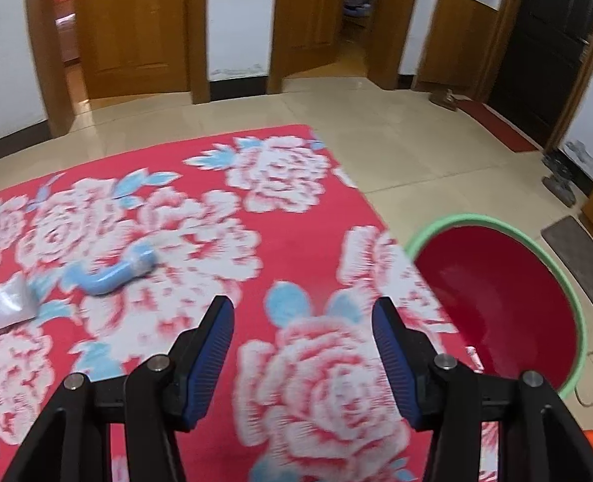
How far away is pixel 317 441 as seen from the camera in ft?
0.516

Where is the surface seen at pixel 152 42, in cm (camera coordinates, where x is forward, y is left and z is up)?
(139.9, 87.1, 115.2)

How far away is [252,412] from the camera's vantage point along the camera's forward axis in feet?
0.546

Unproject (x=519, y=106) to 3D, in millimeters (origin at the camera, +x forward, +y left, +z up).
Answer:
(1913, -1880, 1114)

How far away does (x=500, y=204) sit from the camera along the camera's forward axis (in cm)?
122.8

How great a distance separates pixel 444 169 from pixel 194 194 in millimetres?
1385

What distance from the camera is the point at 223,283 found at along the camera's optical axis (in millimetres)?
226

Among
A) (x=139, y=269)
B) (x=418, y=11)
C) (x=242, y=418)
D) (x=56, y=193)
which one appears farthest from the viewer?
(x=418, y=11)

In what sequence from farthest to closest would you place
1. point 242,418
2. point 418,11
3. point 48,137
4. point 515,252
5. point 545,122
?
point 545,122 > point 418,11 > point 48,137 > point 515,252 > point 242,418

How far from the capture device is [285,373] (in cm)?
18.5

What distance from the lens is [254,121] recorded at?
1.477m

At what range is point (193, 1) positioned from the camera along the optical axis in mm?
1135

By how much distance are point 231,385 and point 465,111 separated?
97.55 inches

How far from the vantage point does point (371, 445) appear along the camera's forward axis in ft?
0.511

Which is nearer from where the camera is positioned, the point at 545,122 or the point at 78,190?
the point at 78,190

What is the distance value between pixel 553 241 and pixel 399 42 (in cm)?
161.3

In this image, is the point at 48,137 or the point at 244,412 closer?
the point at 244,412

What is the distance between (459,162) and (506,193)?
302 mm

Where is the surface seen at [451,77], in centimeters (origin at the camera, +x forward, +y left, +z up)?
(203.8, -127.6, 133.2)

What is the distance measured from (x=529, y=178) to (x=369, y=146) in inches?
41.68

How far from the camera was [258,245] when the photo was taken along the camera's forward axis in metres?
0.254

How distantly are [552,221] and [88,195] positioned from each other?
181.9cm

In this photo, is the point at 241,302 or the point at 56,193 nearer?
the point at 241,302
